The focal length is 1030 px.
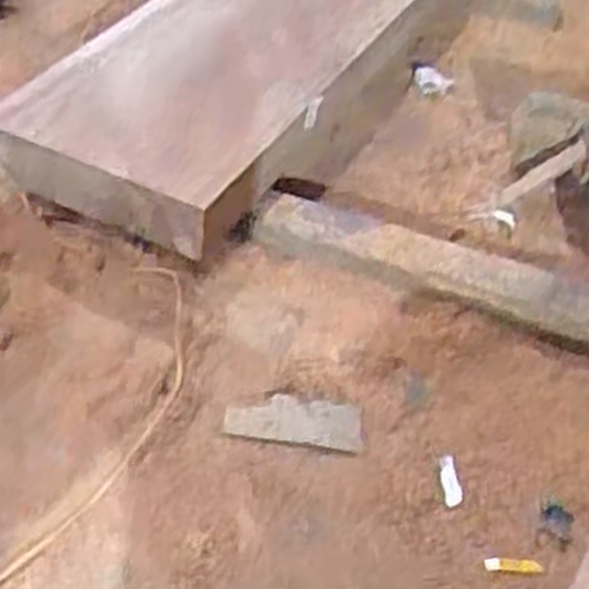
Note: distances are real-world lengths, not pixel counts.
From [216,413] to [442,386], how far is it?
18.29 inches

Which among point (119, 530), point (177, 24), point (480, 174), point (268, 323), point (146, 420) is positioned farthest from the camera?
point (480, 174)

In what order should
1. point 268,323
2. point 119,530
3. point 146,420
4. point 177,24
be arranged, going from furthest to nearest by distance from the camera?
point 177,24
point 268,323
point 146,420
point 119,530

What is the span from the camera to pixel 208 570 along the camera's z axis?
157.2cm

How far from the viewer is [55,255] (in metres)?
2.202

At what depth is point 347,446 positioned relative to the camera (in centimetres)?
184.5

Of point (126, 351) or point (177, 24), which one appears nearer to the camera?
point (126, 351)

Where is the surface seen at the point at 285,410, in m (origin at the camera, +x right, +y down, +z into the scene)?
(-0.017, 0.212, 1.870)

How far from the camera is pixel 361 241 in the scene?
2.208 metres

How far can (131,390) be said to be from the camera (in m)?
1.860

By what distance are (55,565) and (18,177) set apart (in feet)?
3.294

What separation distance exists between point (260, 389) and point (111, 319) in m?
0.386

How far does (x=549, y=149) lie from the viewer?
2693 mm

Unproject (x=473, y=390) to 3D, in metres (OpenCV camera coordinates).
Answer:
(0.354, 0.191, 2.049)

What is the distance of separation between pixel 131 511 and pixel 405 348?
0.688m

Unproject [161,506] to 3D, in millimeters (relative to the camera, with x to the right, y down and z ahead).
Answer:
(-218, 349, 1663)

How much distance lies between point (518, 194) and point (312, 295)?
765mm

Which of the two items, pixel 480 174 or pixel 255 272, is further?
pixel 480 174

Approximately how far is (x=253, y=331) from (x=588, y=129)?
1.170 m

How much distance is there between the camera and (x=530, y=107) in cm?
263.9

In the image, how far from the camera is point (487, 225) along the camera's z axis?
260.1 centimetres

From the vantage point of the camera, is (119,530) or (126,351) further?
(126,351)

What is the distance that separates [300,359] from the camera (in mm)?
2024
